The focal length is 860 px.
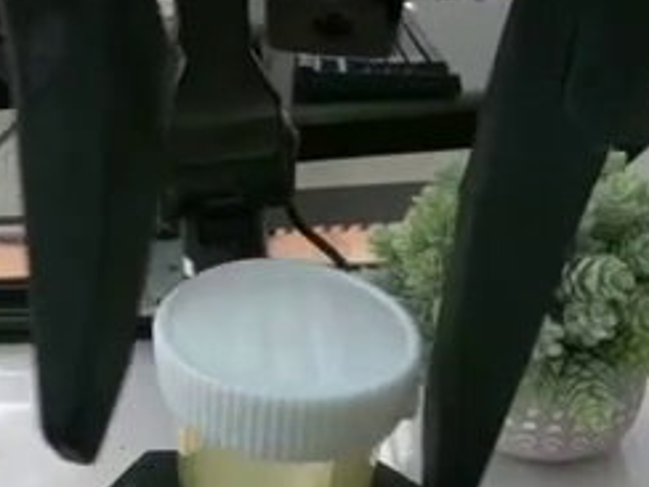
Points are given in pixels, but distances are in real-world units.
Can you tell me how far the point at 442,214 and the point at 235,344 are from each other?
0.319 meters

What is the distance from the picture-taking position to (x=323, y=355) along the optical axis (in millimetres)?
85

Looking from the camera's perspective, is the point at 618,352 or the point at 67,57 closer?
the point at 67,57

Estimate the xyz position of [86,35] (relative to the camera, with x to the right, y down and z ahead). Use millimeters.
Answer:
(-26, -22, 92)

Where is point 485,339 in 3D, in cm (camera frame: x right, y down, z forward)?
(1.6, 1.0, 9.0)

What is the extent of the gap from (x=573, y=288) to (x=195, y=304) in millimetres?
301

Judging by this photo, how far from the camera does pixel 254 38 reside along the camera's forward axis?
0.501m

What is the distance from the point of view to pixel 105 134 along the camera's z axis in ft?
0.307

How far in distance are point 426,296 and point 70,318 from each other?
0.309 metres

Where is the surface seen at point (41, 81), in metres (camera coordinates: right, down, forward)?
(-0.031, -0.018, 0.092)

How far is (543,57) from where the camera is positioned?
0.094 metres

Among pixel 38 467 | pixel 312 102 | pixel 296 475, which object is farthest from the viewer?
pixel 312 102

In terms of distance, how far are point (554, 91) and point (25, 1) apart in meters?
0.056

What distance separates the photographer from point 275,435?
8.0 centimetres

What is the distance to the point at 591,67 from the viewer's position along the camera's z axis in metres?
0.095

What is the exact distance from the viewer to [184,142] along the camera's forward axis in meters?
0.497

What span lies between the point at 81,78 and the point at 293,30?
0.047 meters

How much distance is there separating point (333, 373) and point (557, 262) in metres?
0.027

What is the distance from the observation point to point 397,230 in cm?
41.5

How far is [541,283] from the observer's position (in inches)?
3.62

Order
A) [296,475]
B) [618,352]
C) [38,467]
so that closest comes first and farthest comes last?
[296,475]
[618,352]
[38,467]

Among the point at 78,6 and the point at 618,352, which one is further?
the point at 618,352

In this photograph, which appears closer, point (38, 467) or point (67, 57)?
point (67, 57)
